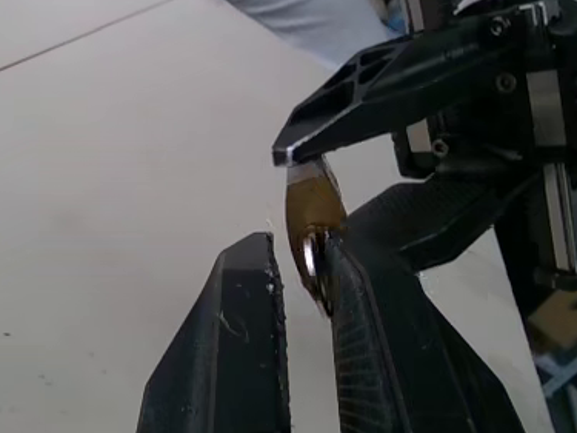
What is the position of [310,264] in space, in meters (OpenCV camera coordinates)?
(0.004, 0.008, 0.106)

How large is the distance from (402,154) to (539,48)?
0.048 meters

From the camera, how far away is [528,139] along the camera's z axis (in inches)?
6.52

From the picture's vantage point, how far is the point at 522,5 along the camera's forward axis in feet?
0.534

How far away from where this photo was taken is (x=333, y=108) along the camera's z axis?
5.28 inches

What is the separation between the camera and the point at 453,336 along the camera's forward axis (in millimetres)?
73

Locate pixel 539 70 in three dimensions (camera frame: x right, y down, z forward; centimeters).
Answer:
(6.4, -3.7, 15.9)

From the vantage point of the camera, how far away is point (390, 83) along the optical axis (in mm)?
134

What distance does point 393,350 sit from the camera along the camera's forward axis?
68mm

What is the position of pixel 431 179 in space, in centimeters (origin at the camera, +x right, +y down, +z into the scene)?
(3.9, -1.0, 17.1)

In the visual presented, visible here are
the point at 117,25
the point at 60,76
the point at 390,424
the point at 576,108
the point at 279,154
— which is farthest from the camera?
the point at 117,25

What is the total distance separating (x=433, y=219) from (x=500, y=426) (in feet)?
0.293

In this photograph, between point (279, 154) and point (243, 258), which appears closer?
point (243, 258)

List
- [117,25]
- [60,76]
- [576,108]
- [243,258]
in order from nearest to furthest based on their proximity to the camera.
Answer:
[243,258] < [576,108] < [60,76] < [117,25]

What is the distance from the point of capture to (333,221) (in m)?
0.108

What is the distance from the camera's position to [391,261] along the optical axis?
0.276 feet

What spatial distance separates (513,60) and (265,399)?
128mm

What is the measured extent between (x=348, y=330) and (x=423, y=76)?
0.262 feet

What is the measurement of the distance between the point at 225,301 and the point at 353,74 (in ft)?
0.284

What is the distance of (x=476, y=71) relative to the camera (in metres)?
0.152

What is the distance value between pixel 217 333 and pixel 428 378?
23mm

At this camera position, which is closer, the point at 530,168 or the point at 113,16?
the point at 530,168

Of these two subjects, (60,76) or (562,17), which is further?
(60,76)
